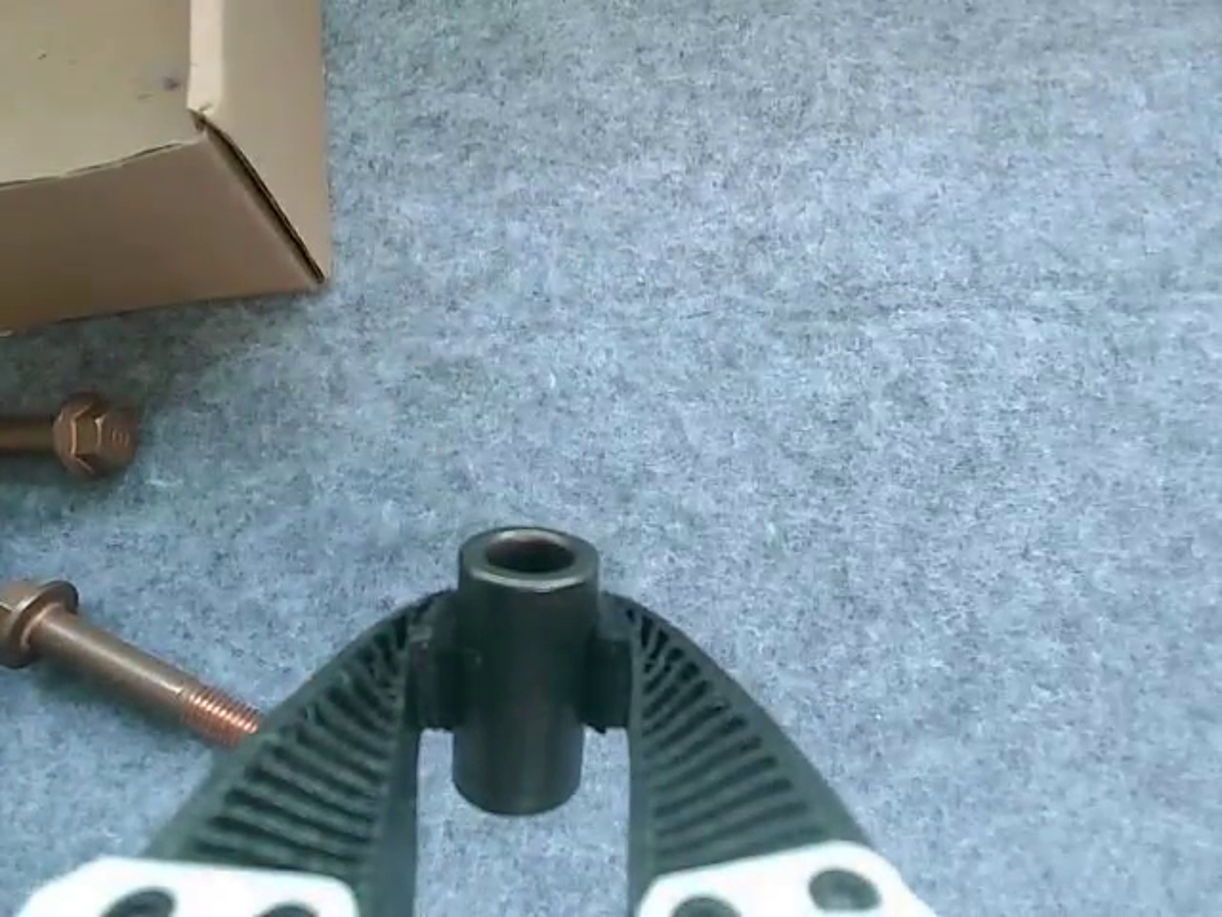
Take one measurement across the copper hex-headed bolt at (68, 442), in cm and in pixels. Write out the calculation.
Real size ≈ 1.7 cm
Endpoints: (68, 398), (68, 470)
Size in pixels = 470 - 398 = 72 px
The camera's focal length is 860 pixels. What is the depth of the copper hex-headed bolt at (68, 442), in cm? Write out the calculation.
Depth = focal length * real size / size in pixels = 860 * 1.7 / 72 = 20.3 cm
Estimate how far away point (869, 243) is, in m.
0.220
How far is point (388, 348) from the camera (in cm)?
21.6
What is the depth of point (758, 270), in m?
0.219
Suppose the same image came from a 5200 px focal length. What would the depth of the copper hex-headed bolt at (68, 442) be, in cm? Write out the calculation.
Depth = focal length * real size / size in pixels = 5200 * 1.7 / 72 = 122.8 cm
